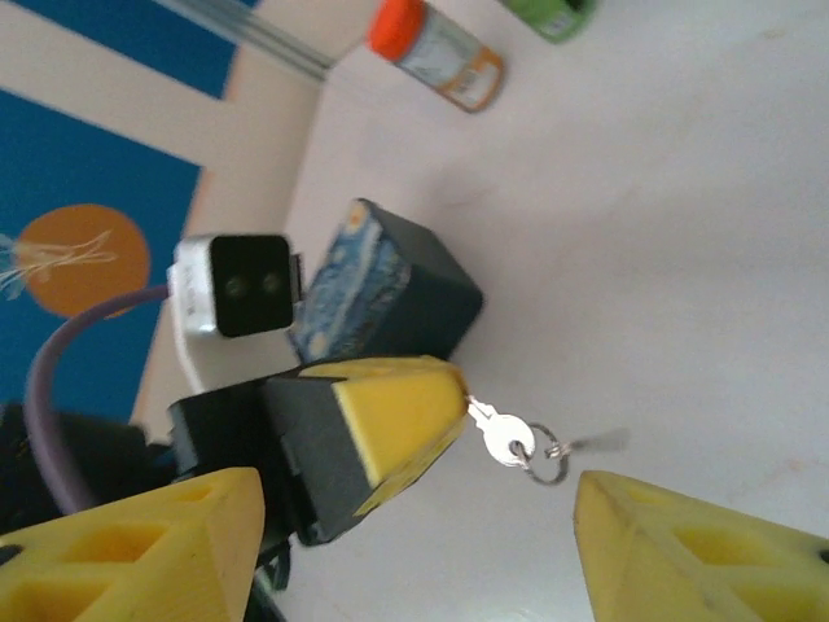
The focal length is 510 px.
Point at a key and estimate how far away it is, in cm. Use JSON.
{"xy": [501, 430], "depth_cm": 16.0}
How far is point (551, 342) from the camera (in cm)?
32.0
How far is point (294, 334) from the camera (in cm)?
46.2
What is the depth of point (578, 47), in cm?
36.7
